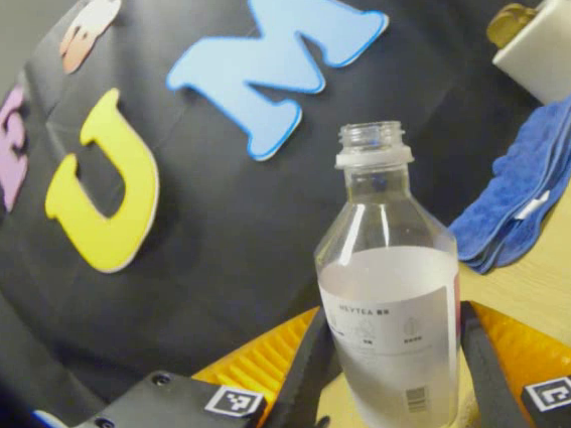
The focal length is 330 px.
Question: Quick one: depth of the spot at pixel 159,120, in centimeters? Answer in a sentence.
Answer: In camera coordinates, the spot at pixel 159,120 has a depth of 59.2 centimetres.

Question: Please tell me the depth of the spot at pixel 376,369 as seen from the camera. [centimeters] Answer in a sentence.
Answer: Relative to the camera, the spot at pixel 376,369 sits at a depth of 12.0 centimetres.

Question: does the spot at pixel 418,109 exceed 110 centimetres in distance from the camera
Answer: No.

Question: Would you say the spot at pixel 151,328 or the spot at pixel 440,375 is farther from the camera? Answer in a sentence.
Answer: Of the spot at pixel 151,328 and the spot at pixel 440,375, the more remote from the camera is the spot at pixel 151,328.

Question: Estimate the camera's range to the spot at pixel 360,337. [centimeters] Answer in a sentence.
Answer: In camera coordinates, the spot at pixel 360,337 has a depth of 11.9 centimetres.

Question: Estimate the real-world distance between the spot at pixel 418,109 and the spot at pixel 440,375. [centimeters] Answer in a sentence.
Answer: A straight line from the spot at pixel 418,109 to the spot at pixel 440,375 would be 47.5 centimetres long.

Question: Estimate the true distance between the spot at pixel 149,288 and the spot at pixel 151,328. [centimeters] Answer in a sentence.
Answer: The segment joining the spot at pixel 149,288 and the spot at pixel 151,328 has a length of 10.0 centimetres.

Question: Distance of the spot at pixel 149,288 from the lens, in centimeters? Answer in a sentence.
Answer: The distance from the camera to the spot at pixel 149,288 is 59.4 centimetres.

